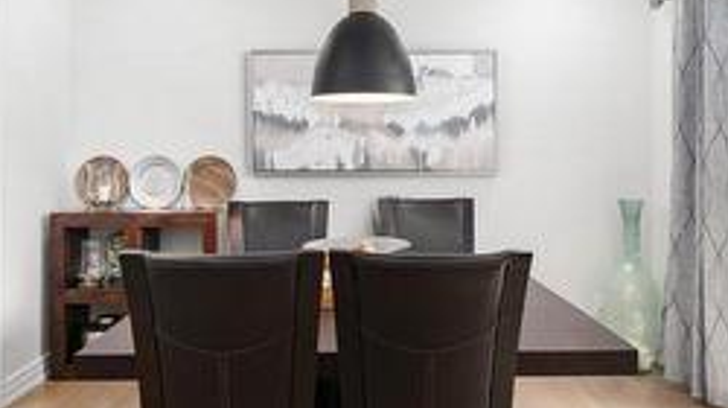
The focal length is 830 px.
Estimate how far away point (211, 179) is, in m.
4.949
